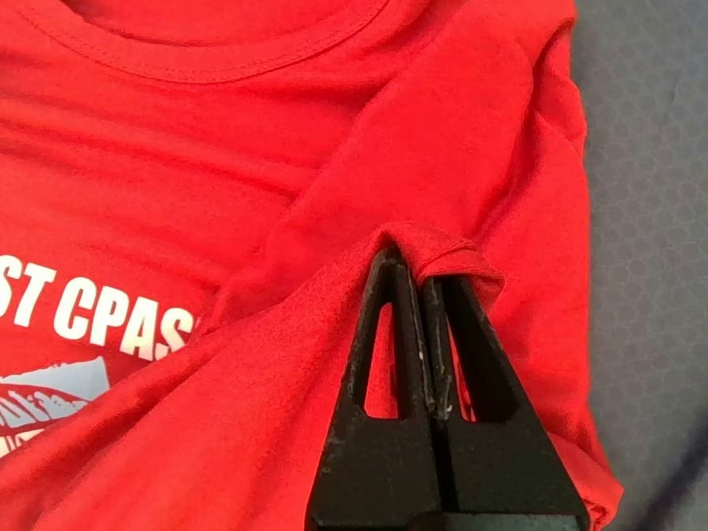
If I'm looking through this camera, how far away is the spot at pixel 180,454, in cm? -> 15.7cm
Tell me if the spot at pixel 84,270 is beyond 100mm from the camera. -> Yes
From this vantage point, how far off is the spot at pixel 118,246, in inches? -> 8.3in
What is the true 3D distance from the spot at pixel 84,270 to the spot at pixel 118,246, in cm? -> 1.8cm
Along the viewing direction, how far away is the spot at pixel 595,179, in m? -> 0.194m
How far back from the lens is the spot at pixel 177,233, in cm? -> 20.7cm
